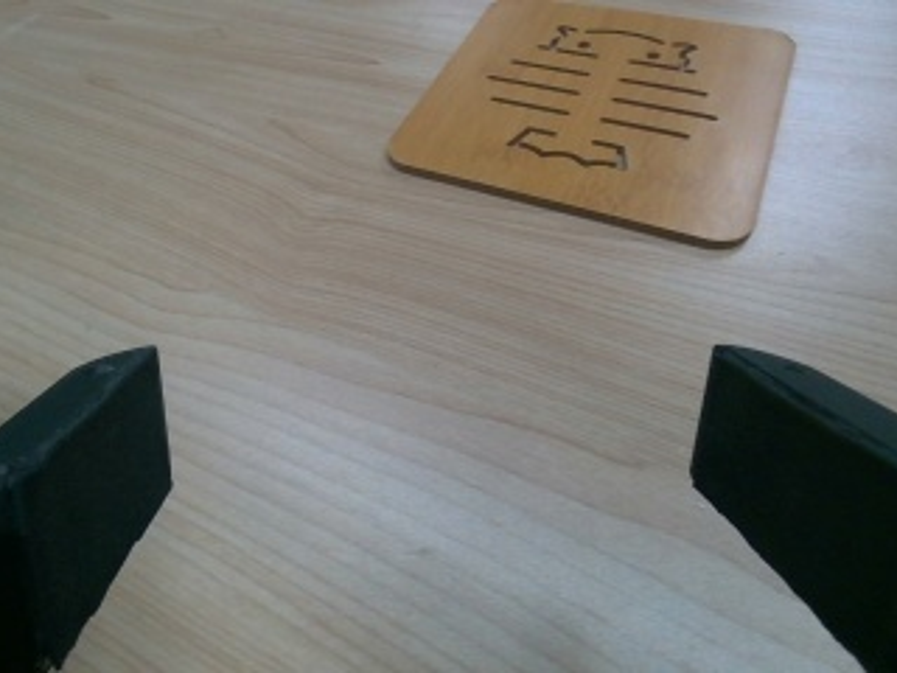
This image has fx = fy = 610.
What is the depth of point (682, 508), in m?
0.160
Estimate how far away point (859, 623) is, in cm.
6.8
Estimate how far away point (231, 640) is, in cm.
15.3
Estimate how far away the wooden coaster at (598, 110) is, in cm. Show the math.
True size ≈ 13.9 cm
Edge pixels: (444, 71), (773, 144)
Size in the image = √((773 − 444)² + (144 − 71)²) = 337 px
Distance = focal length × true size / size in the image = 610 × 13.9 / 337 = 25.2 cm
